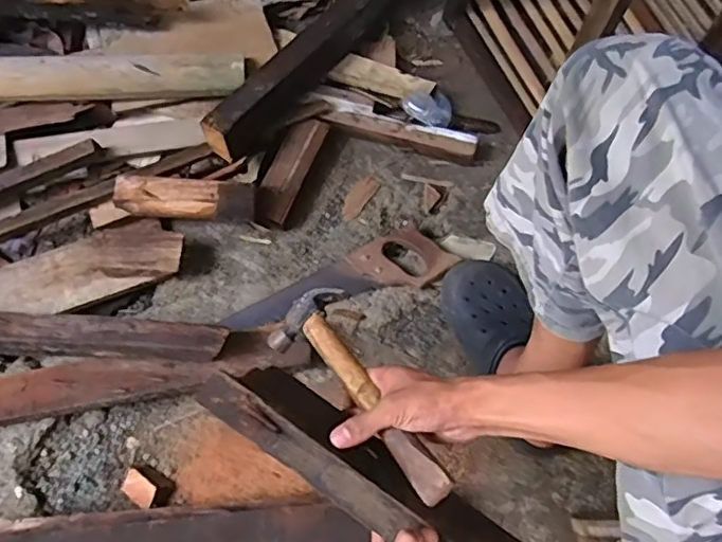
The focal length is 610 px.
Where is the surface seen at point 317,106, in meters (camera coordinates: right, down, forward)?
(-0.067, -0.251, 0.932)

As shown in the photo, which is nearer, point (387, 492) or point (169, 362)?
point (387, 492)

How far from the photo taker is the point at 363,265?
879mm

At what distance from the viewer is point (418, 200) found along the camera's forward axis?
952mm

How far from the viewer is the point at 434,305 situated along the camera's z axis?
2.934 ft

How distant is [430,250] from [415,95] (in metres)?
0.245

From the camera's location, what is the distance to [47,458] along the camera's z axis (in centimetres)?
84.9

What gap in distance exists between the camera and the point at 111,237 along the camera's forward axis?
2.855ft

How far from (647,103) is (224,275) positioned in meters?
0.634

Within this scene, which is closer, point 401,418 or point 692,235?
point 692,235

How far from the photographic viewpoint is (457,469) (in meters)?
0.820

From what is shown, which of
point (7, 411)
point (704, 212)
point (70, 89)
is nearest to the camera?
point (704, 212)

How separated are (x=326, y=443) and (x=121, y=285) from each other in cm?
50.0

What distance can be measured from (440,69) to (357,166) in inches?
8.78

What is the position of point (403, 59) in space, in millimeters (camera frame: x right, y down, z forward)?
(71, -350, 1012)

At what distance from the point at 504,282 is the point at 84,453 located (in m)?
0.631

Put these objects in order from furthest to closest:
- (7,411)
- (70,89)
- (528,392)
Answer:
(70,89), (7,411), (528,392)

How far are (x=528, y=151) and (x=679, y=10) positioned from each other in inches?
22.47

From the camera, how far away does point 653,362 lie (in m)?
0.432

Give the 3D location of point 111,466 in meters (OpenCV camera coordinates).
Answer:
(-0.345, 0.271, 0.847)

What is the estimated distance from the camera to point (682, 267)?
0.437 meters

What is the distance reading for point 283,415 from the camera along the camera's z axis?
51.5 cm

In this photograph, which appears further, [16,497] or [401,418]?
[16,497]
